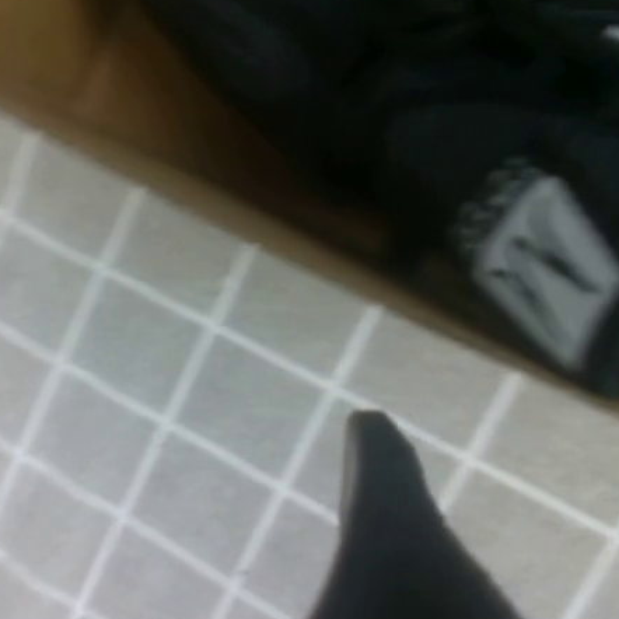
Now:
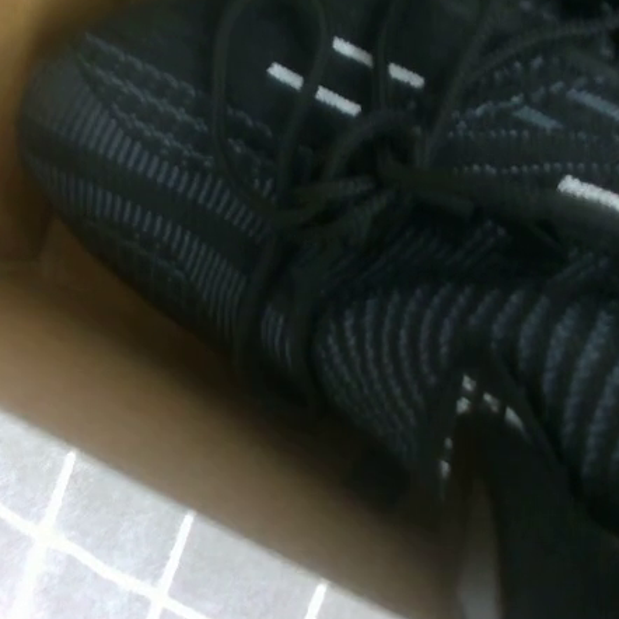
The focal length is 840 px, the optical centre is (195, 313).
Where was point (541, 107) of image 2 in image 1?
out of view
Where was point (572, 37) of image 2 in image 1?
out of view
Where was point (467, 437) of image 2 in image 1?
on the gripper
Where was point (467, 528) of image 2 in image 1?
on the gripper
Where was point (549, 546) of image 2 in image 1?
on the gripper
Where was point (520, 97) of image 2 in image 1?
out of view
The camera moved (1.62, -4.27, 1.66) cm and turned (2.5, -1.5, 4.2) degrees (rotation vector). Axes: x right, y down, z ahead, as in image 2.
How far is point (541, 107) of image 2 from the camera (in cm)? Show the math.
Same point in image 1: out of view, so can't triangulate
Depth by eye ≈ 16.5 cm
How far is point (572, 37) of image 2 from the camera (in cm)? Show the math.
Same point in image 1: out of view, so can't triangulate
Depth by eye ≈ 16.6 cm
